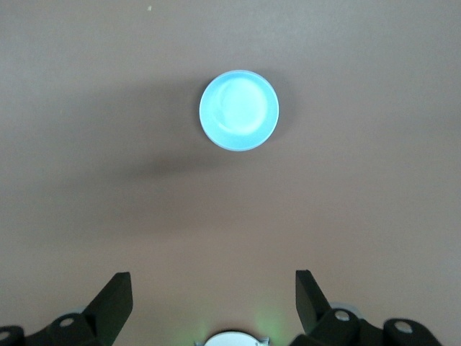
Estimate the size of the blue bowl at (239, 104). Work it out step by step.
Real size: about 12.3 cm
Edges: (239, 70), (239, 151)
Apparent size = 151 - 70 = 81 px
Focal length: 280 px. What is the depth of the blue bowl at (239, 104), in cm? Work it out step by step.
Depth = focal length * real size / apparent size = 280 * 12.3 / 81 = 42.5 cm
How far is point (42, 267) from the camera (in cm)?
60.2
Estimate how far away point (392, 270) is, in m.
0.588
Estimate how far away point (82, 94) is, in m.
0.455
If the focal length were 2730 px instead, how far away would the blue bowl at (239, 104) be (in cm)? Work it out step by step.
Depth = focal length * real size / apparent size = 2730 * 12.3 / 81 = 414.6 cm
